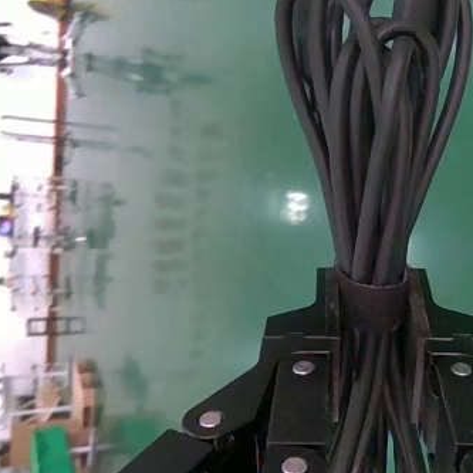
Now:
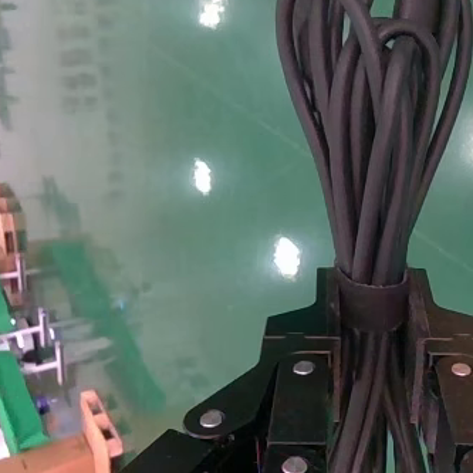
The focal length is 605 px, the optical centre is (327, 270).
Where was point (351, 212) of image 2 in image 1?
on the gripper
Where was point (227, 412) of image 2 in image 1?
on the gripper
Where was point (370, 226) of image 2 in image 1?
on the gripper
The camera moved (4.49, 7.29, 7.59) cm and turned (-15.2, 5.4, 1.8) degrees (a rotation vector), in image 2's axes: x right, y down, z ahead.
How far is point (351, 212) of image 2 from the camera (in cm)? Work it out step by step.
In image 1: it moves with the camera, so can't triangulate
Depth ≈ 14.0 cm
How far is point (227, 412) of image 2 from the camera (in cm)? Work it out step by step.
In image 1: it moves with the camera, so can't triangulate
Depth ≈ 10.9 cm
